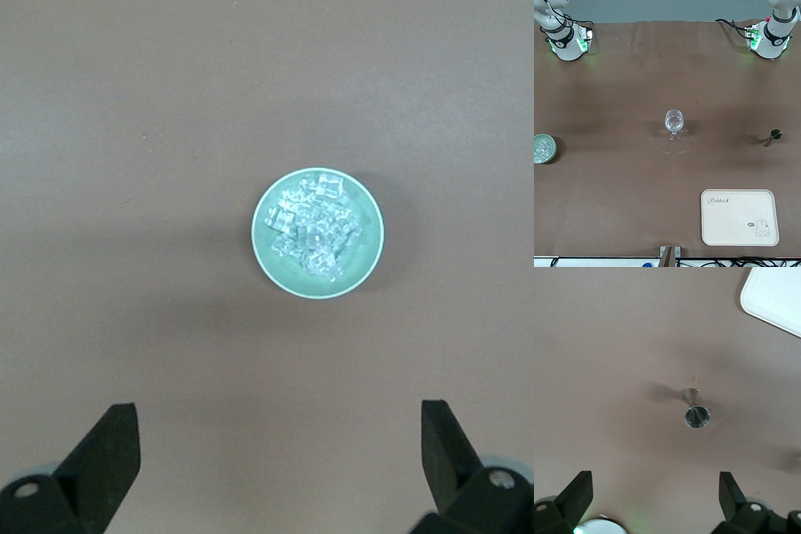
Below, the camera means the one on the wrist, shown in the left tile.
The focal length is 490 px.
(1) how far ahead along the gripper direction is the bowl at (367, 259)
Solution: 13.5in along the approach axis.
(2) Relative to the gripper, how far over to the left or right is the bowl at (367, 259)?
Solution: 2.8in to the right, roughly.
